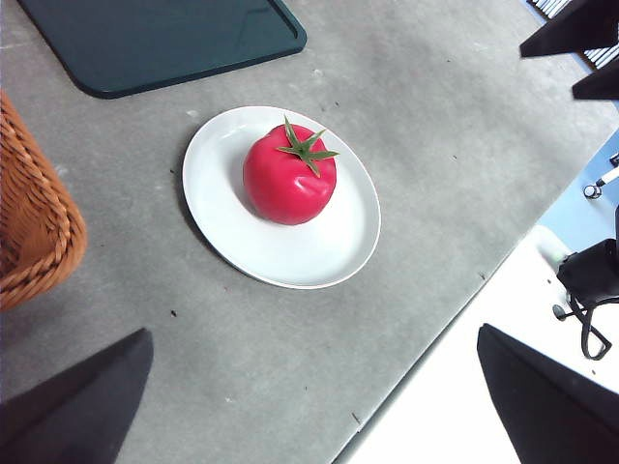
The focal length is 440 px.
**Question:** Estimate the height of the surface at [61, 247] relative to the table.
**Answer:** About 64 mm

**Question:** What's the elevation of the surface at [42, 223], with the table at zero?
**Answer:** About 51 mm

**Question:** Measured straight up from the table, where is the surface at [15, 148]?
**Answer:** About 65 mm

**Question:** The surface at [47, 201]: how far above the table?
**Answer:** About 61 mm

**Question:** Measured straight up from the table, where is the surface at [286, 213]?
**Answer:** About 35 mm

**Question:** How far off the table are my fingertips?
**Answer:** About 212 mm

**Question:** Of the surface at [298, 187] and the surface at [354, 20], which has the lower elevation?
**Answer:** The surface at [354, 20]

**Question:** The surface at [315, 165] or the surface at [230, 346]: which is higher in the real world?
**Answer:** The surface at [315, 165]

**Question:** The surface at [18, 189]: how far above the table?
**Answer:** About 44 mm

